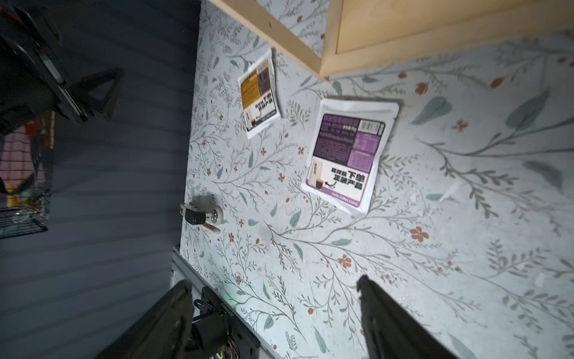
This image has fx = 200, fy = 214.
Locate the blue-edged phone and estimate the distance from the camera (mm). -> not in the image
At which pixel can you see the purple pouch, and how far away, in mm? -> <348, 149>, 244 millimetres
